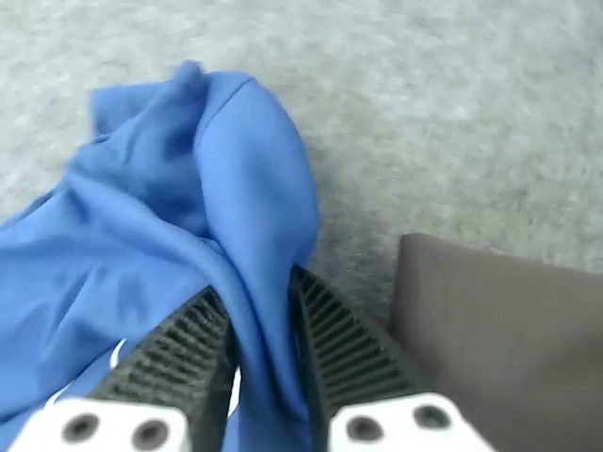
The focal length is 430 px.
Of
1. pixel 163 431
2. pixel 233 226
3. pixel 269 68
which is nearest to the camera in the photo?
pixel 163 431

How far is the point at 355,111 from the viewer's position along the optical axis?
0.551 feet

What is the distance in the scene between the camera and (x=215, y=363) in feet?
0.304

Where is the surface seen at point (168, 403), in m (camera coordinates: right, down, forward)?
(-0.024, 0.034, 0.081)

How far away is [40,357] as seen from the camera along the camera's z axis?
0.152 m

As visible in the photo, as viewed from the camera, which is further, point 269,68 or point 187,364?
point 269,68

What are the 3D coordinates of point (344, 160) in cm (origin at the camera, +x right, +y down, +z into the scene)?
(1.9, -2.4, 16.8)

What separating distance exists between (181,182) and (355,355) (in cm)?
9.0

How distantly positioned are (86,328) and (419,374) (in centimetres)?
11.8

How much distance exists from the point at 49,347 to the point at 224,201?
0.088 m

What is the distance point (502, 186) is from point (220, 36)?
126 millimetres

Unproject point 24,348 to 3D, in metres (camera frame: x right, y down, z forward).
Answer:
(-0.097, 0.046, 0.153)

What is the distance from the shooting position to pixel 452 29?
0.542 ft

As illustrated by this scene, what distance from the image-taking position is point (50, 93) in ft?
0.590

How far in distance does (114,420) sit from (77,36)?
165 mm

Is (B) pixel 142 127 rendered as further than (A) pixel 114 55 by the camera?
No

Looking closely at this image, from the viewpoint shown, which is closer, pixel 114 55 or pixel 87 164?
pixel 87 164

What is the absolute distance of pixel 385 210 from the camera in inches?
6.53

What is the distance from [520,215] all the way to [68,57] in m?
0.192

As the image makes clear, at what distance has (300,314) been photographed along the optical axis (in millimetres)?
115

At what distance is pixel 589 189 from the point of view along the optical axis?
16.0cm

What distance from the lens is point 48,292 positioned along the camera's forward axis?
6.16 inches

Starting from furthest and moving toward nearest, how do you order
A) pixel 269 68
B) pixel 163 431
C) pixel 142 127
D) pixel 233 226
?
pixel 269 68
pixel 142 127
pixel 233 226
pixel 163 431
